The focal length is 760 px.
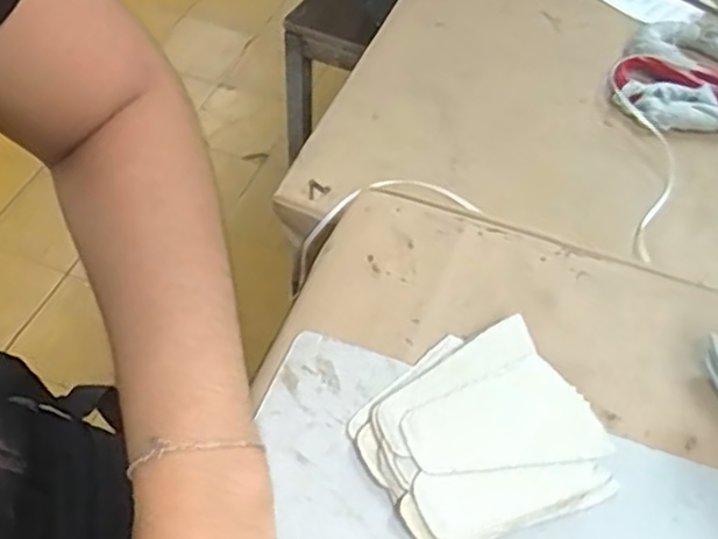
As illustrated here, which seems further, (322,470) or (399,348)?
(399,348)

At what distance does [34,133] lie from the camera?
0.336 m

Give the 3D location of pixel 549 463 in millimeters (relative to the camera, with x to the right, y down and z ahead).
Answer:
(85, 86, 342)

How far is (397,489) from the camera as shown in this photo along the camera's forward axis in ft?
1.118

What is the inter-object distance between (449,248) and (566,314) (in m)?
0.074

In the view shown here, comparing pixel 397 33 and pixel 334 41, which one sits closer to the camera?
pixel 397 33

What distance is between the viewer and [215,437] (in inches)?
11.56

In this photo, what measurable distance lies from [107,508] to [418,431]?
0.219 meters

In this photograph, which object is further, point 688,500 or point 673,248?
point 673,248

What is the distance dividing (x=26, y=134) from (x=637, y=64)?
0.446m

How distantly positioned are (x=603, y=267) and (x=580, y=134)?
0.150 meters

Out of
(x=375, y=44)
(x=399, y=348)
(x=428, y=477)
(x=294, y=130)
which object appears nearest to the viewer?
(x=428, y=477)

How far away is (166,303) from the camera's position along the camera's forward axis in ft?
1.033

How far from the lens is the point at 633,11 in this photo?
0.652 meters

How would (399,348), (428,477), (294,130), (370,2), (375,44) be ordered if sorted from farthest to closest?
(294,130) > (370,2) > (375,44) > (399,348) > (428,477)

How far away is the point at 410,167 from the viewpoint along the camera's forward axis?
0.527m

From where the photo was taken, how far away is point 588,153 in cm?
54.1

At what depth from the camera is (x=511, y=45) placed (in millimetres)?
606

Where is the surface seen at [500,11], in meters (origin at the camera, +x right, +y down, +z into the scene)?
(0.116, -0.211, 0.627)

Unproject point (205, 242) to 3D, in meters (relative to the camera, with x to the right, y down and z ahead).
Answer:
(-0.069, -0.012, 0.338)

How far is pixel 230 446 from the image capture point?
295mm

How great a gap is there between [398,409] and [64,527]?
0.193 m

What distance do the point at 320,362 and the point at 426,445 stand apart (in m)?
0.071
